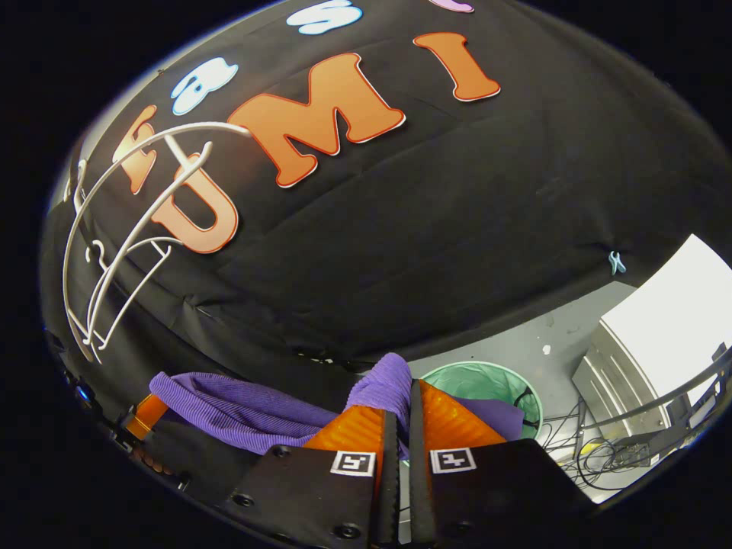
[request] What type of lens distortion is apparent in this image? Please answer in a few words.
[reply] Wide-angle fisheye distortion.
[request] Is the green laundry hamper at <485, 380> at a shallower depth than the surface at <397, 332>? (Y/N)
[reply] Y
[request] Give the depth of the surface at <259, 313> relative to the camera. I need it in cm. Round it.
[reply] 87 centimeters
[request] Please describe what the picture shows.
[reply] A gripper with orange fingers holds a purple ribbed fabric item in front of a black cloth backdrop decorated with large letters, with white hangers to the left and a round green container below.
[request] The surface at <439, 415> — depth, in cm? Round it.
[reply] 9 centimeters
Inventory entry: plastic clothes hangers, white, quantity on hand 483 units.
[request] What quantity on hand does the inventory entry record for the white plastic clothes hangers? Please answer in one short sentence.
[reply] The recorded quantity on hand is 483 units.
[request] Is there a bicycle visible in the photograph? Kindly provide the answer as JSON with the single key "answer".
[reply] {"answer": "no"}
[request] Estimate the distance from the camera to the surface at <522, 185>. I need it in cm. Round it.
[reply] 57 centimeters
